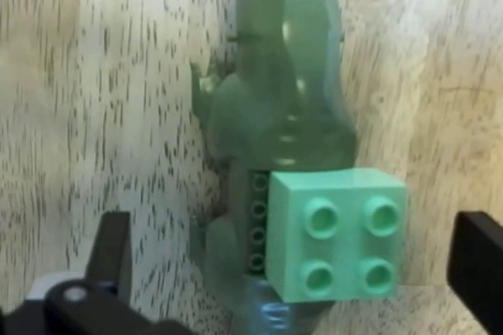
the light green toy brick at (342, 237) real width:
4 centimetres
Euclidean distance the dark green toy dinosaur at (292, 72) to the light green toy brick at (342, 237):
5 centimetres
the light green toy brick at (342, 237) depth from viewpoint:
16 centimetres
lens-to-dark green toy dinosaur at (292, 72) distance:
17 centimetres
